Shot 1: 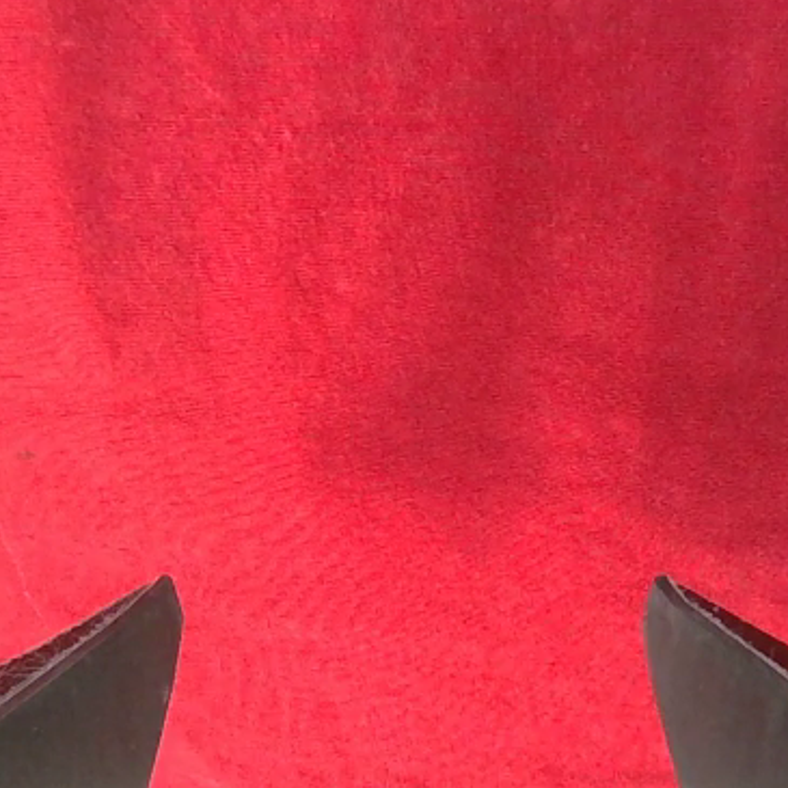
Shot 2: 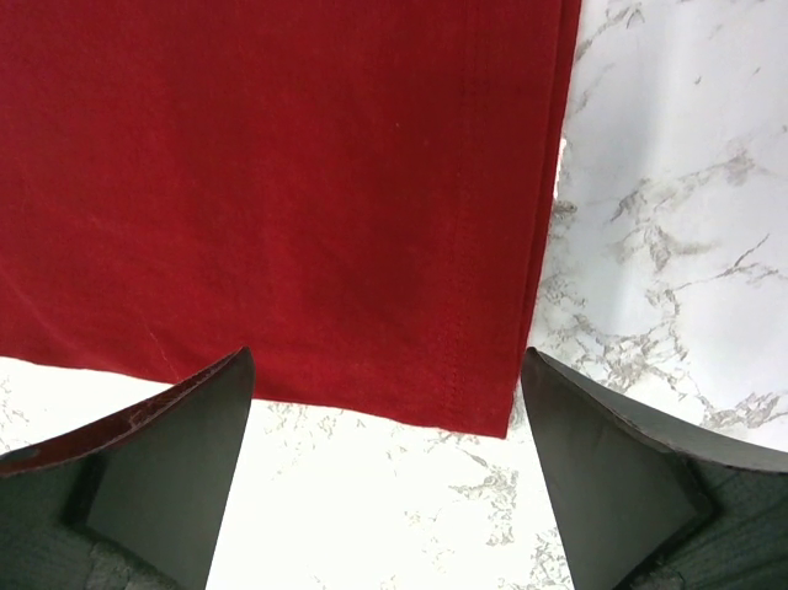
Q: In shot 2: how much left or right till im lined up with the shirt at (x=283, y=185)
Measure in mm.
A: left: 32
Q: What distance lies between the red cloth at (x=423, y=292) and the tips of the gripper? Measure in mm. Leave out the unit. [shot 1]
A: 56
